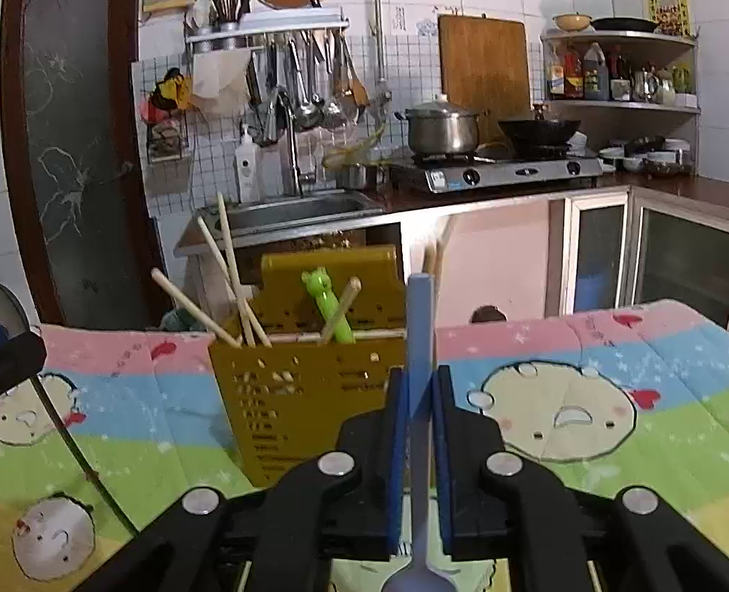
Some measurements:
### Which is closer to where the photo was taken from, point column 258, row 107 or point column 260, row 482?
point column 260, row 482

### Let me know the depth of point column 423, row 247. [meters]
1.27 meters

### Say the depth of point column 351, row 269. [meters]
0.34 meters

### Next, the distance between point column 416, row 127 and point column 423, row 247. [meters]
0.43 meters

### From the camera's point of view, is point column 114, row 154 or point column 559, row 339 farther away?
point column 114, row 154

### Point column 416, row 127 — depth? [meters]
1.38 meters

